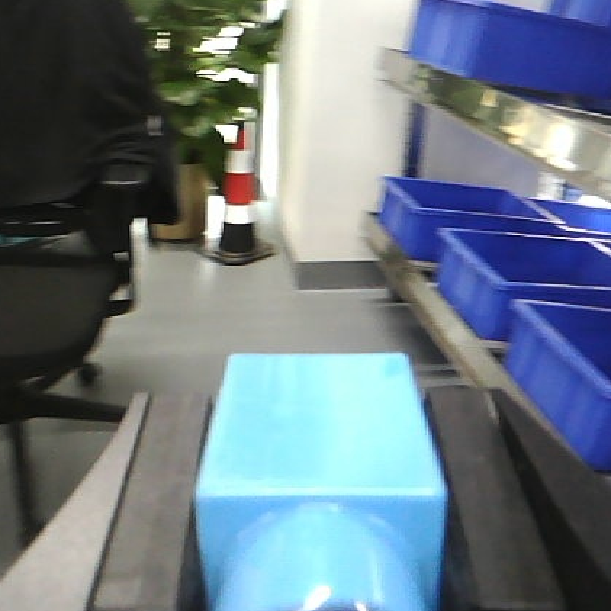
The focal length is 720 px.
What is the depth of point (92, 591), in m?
0.08
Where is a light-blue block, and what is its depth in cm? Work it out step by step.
Pixel: (322, 491)
Edges: (196, 487), (444, 487)
Size in the image = 444 - 196 = 248 px
Actual size ~ 3.1 cm
Depth = focal length * actual size / size in the image = 720 * 3.1 / 248 = 9.0 cm
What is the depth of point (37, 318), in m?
1.38
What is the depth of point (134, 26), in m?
1.58
